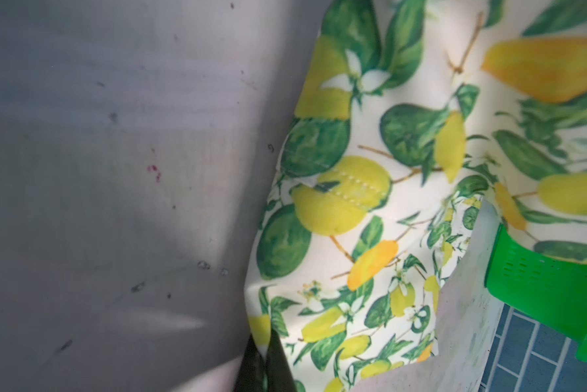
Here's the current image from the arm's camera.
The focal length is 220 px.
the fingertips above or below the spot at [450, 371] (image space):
above
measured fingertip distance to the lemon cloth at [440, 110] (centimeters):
10
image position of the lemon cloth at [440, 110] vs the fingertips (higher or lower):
higher
